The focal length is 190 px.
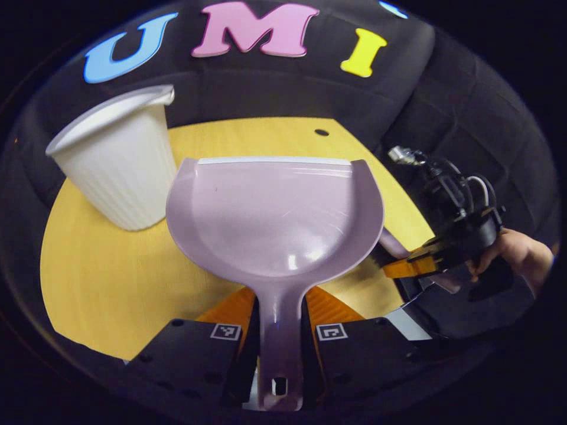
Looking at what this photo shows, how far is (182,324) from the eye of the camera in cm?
6.9

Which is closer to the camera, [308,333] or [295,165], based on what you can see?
[308,333]

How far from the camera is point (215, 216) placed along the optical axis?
0.16m

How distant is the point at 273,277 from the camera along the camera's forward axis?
0.455 feet

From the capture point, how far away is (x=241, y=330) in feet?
0.24

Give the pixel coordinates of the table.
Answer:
(95, 283)

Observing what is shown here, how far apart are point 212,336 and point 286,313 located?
0.165 feet

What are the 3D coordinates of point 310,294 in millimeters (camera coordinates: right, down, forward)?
(19, 63, 116)

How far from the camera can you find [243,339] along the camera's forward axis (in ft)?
0.23

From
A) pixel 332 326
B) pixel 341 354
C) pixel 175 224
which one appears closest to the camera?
pixel 341 354

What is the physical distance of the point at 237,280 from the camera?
122 mm

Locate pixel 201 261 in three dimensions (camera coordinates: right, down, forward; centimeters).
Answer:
(-6.0, 4.0, 12.4)

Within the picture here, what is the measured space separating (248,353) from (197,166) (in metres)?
0.18

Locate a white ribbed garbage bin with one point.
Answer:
(116, 162)

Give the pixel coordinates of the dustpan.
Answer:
(274, 215)

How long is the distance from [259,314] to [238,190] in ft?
0.39

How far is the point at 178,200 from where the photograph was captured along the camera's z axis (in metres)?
0.15

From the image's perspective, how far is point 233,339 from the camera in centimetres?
6.3

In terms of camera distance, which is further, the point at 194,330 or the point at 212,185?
the point at 212,185

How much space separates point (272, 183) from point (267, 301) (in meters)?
0.11
